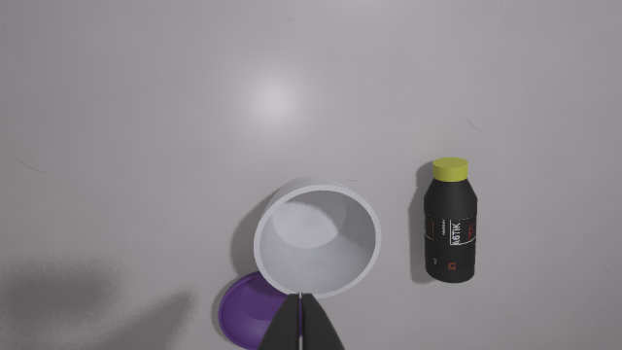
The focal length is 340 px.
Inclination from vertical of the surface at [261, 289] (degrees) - 90 deg
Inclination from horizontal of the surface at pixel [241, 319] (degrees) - 37 deg
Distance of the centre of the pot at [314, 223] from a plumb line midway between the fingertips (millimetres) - 59 mm
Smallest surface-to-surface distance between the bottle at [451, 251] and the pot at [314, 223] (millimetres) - 61 mm
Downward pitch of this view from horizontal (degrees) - 69 deg
